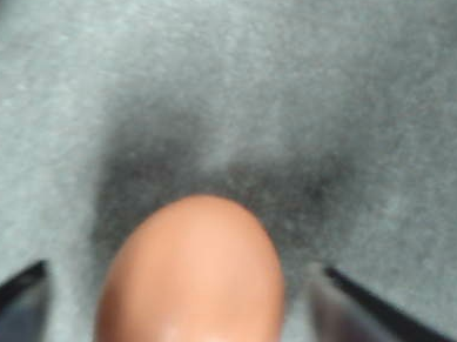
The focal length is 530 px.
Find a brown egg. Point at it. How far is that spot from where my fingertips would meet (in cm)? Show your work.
Where the fingertips would meet: pixel (180, 273), depth ≈ 13.4 cm
Brown egg: pixel (190, 313), depth ≈ 11.0 cm
Ahead = object depth - fingertip depth = 11.0 - 13.4 = -2.4 cm
Right of the fingertips ≈ 0.2 cm
Down from the fingertips ≈ 0.4 cm
Total distance = sqrt(ahead^2 + right^2 + down^2) = sqrt((-2.4)^2 + 0.2^2 + 0.4^2) = 2.4 cm
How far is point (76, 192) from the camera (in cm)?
15.1
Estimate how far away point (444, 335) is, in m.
0.094
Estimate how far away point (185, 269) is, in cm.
11.3
